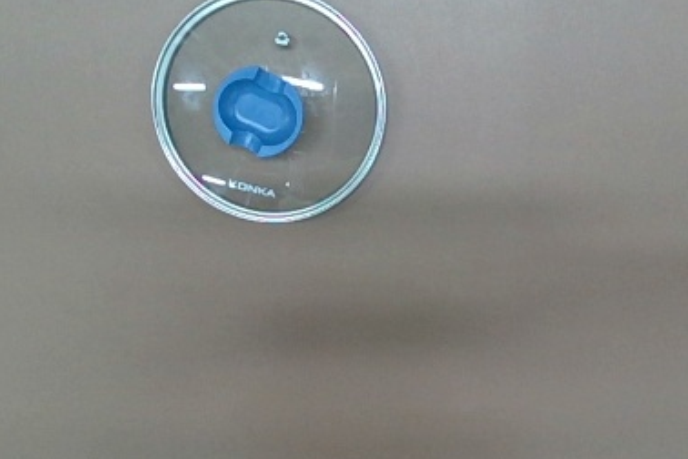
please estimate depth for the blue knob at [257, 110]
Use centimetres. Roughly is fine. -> 48 cm
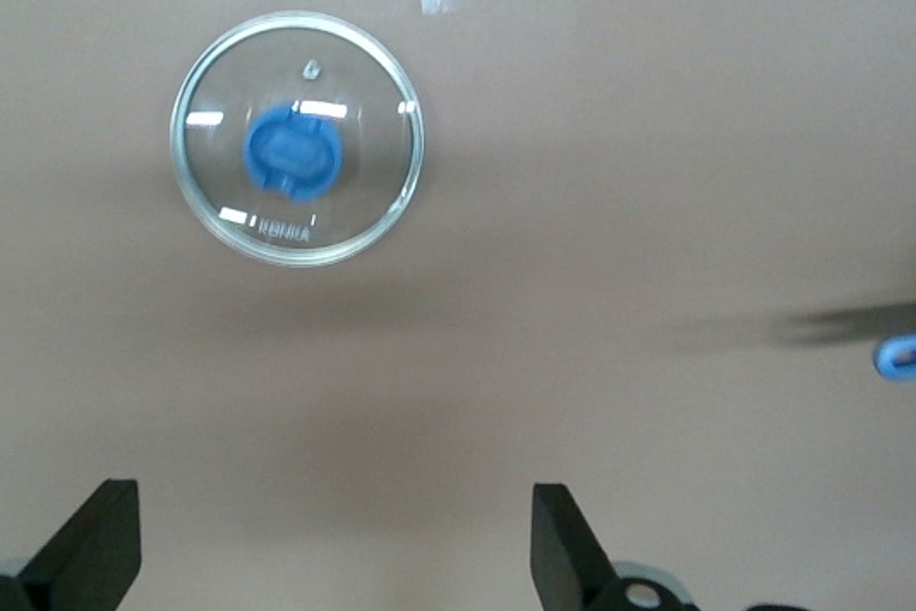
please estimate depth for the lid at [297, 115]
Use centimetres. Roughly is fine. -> 41 cm
